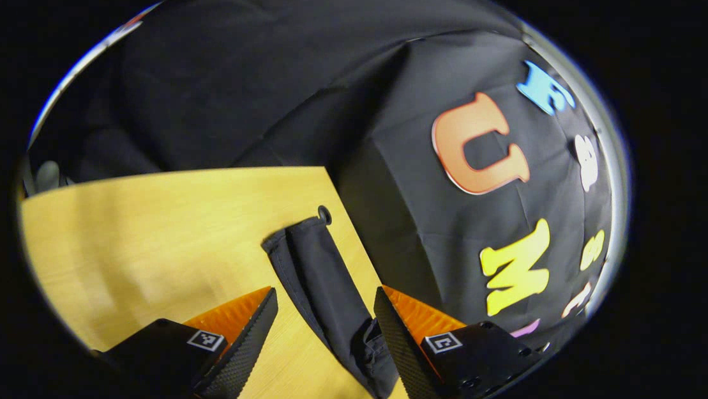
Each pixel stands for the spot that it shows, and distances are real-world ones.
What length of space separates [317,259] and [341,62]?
60.2 cm

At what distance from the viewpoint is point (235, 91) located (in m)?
0.425

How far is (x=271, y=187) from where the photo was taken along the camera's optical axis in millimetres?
368

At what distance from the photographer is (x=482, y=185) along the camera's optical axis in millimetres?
520

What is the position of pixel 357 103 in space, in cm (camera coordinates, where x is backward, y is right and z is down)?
(-57.9, 1.7, -34.3)

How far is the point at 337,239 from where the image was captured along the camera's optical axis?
0.512m

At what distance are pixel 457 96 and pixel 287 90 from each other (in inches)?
20.38

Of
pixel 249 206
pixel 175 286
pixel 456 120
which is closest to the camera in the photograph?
pixel 175 286

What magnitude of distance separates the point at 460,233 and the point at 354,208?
34.6 cm

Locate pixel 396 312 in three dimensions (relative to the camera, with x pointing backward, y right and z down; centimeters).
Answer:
(-10.1, 2.7, 7.4)

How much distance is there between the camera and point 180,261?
151 mm

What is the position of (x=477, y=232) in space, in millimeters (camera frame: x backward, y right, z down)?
(-539, 384, 107)

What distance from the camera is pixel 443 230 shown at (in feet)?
1.864

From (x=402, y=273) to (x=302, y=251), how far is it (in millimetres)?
443

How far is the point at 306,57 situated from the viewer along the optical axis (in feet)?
1.396

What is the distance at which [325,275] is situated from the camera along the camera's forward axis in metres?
0.339

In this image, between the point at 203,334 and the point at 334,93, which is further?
the point at 334,93

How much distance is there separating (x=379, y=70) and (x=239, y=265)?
2.227ft

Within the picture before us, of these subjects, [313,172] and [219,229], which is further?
[313,172]

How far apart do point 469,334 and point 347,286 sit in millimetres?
368

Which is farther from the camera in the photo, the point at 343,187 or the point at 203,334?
the point at 343,187

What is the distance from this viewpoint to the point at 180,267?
0.148 meters

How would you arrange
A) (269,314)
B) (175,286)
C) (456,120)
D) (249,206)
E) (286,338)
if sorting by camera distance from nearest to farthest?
(269,314)
(175,286)
(286,338)
(249,206)
(456,120)
